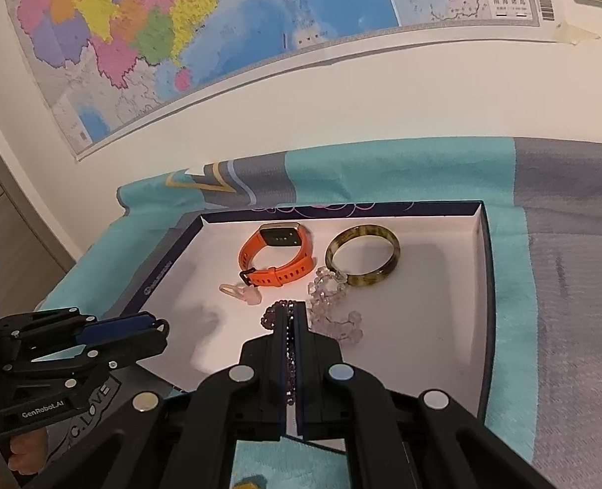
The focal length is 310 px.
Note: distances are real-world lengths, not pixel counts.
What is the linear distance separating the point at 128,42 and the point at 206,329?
1.338ft

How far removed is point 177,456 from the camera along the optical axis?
0.153 ft

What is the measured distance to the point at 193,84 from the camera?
0.34m

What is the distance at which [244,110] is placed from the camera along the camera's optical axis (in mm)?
344

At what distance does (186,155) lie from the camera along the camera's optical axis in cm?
44.2

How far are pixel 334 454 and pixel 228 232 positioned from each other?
0.26 meters

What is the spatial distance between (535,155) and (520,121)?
0.116 ft

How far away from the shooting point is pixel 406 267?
224 millimetres

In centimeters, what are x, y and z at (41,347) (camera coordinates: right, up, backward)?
(-17.9, -7.3, -14.5)

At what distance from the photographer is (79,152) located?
58.2 cm

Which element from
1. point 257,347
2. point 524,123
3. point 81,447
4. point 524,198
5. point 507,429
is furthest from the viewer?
point 524,198

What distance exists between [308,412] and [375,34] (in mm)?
291

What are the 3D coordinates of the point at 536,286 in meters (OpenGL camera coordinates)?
(0.166, -0.031, -0.166)

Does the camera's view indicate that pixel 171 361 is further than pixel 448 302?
Yes

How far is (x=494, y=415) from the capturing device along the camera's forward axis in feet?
0.41

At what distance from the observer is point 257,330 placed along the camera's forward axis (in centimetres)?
23.0

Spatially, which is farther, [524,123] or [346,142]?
[346,142]

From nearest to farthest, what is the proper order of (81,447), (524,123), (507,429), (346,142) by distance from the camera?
(81,447)
(507,429)
(524,123)
(346,142)

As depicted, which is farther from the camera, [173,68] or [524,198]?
[173,68]

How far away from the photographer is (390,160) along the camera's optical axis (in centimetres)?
29.3

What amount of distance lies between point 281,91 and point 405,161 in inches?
6.08

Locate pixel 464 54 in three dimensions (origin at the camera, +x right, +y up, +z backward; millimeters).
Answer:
(148, 167, -204)

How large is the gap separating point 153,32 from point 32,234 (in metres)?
1.26
